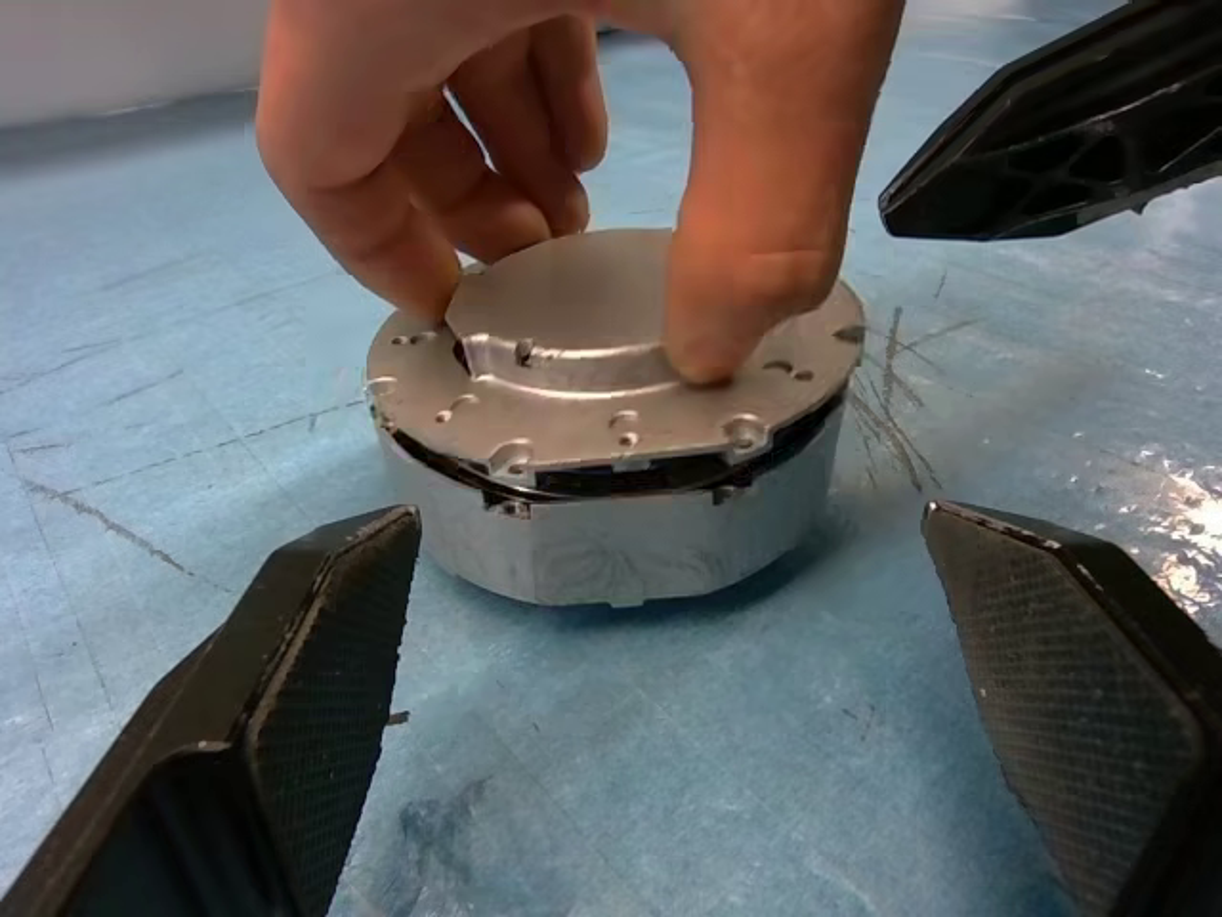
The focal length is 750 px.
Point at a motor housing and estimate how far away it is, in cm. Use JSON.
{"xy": [611, 547], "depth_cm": 12.3}
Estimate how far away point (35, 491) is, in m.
0.18
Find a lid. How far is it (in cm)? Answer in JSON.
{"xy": [594, 365], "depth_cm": 12.0}
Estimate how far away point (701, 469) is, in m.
0.12
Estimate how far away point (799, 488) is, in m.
0.13
